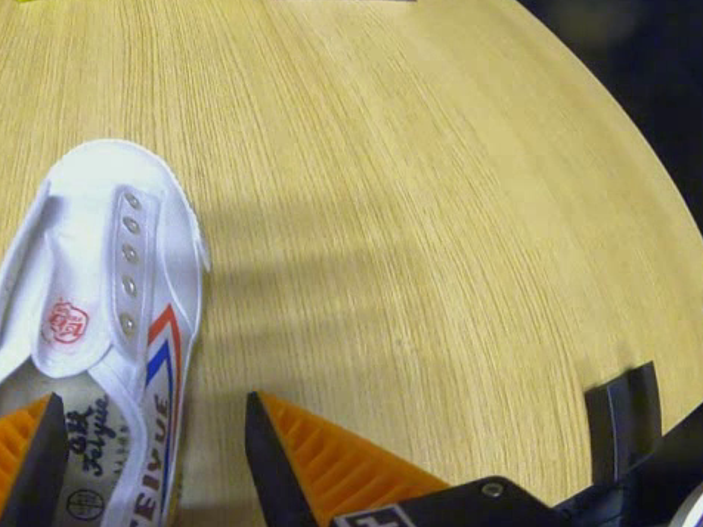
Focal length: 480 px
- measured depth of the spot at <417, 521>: 84 mm
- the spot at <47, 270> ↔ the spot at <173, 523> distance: 143 mm
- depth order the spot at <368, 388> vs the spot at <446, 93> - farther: the spot at <446, 93>
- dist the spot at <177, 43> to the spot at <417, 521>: 386 mm
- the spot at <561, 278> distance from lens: 309 mm
